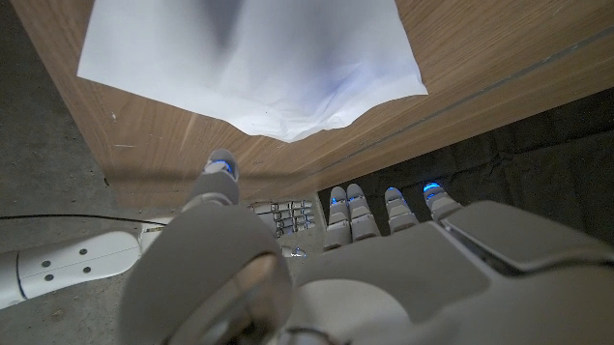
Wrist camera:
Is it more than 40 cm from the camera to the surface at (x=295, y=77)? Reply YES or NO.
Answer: NO
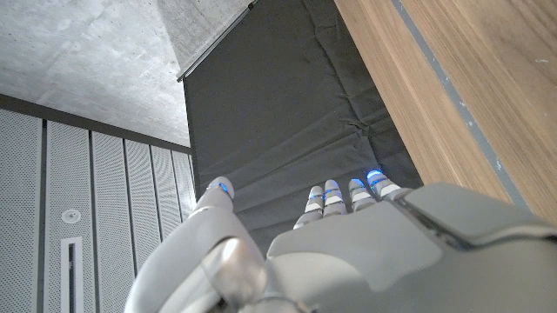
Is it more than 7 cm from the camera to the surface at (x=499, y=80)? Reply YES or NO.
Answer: YES
